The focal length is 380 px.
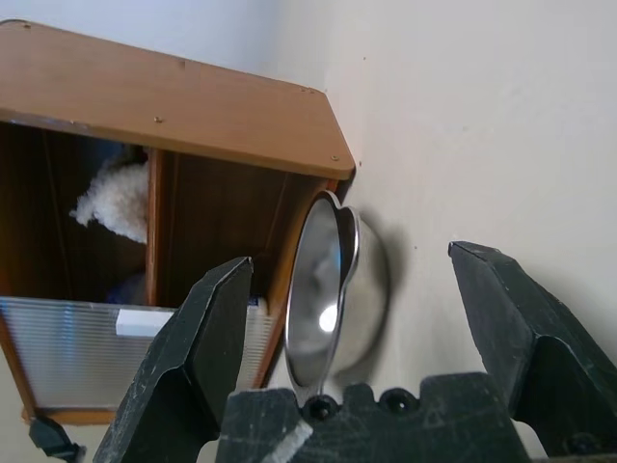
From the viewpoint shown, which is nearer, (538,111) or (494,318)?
(494,318)

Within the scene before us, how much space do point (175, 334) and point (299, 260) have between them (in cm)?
22.5

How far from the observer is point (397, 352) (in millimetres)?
206

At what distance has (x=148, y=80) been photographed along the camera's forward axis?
0.337 meters

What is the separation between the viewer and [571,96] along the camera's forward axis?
11.7 centimetres

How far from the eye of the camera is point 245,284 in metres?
0.106

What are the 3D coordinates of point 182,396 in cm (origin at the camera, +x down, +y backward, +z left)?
(3.0, -7.0, 2.2)

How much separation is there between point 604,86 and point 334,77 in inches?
12.39

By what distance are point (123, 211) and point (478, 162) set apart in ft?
1.056

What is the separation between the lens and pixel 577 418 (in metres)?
0.064

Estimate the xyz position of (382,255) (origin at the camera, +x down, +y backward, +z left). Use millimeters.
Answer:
(13, -223, -47)

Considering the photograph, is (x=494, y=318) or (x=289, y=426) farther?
(x=494, y=318)

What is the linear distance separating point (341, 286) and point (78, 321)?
0.357 m

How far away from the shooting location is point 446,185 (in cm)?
18.1

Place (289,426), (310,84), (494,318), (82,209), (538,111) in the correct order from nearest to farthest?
1. (289,426)
2. (494,318)
3. (538,111)
4. (82,209)
5. (310,84)

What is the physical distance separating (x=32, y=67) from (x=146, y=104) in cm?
9.6

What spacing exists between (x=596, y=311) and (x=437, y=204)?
0.093m

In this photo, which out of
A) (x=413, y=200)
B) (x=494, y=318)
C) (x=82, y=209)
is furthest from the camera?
(x=82, y=209)

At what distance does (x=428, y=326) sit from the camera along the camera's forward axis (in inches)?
7.15

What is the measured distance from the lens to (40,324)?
0.411 m

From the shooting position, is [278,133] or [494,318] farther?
[278,133]

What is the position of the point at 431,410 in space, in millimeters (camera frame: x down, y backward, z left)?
(28, -59, -20)

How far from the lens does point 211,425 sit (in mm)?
77
